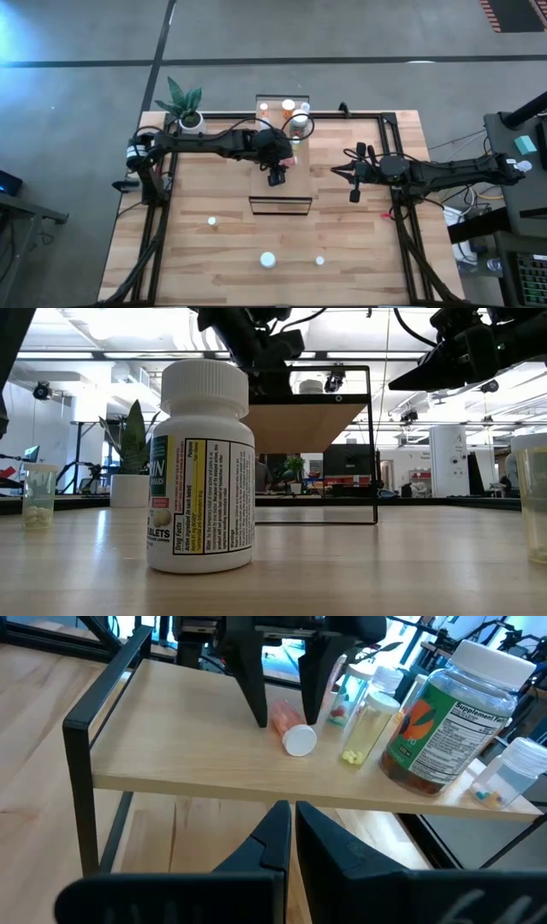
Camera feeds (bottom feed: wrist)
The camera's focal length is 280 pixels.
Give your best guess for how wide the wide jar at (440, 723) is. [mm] Looks like 59 mm.
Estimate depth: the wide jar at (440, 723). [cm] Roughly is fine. I'd estimate 20 cm.
